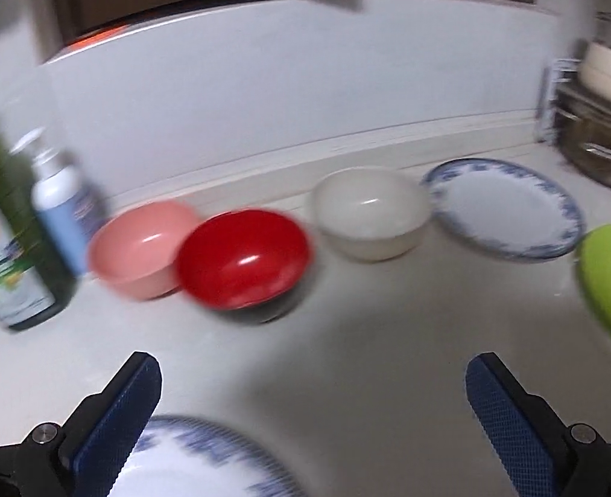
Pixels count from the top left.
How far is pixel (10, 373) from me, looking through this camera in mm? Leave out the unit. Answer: 285
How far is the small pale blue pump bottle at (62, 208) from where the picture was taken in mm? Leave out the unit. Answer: 319
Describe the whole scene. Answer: Pink, red and off-white bowls sit on a pale countertop near a white wall, with a blue-patterned plate to their right and another partly visible in the foreground. A green bottle and a pump bottle stand on the left, while a bright green item and a metal pot are partly visible on the right. Two dark gripper fingers with blue pads enter from the bottom corners.
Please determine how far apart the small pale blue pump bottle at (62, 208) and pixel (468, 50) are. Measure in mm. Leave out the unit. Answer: 544
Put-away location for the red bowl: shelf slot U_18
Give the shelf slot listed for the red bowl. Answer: U_18
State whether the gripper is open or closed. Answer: Open
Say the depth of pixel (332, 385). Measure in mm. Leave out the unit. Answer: 269
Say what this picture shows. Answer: A gripper's two fingers reach over a pale countertop with bowls, patterned plates and bottles on it.
